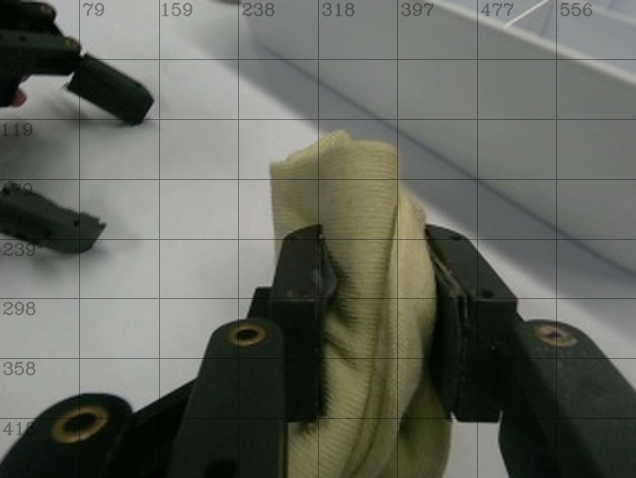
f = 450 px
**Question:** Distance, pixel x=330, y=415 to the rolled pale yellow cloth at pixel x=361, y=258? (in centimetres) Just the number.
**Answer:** 2.9

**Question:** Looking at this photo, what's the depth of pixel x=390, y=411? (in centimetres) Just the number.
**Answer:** 8.0

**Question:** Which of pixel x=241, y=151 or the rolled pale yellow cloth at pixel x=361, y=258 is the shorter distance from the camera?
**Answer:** rolled pale yellow cloth at pixel x=361, y=258

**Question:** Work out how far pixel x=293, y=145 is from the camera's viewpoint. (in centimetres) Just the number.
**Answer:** 24.0

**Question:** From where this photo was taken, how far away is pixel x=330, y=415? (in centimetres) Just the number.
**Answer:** 8.0

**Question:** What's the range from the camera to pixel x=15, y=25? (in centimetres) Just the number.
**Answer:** 22.1

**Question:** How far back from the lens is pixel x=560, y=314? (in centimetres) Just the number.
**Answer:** 16.8

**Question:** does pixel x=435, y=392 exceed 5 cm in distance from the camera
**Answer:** yes

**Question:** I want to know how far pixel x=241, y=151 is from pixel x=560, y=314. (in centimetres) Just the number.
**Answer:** 17.0

